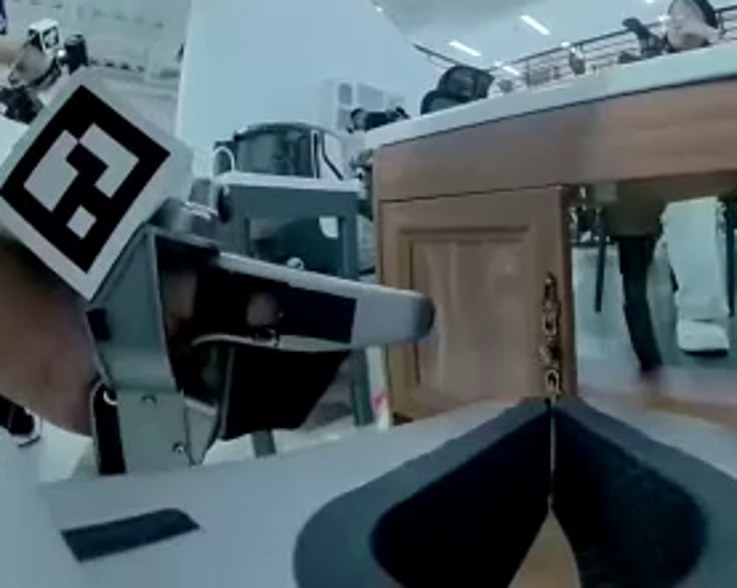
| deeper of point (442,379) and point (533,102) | point (442,379) |
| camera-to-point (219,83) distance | 114.9 inches |
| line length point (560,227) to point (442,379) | 9.7 inches |
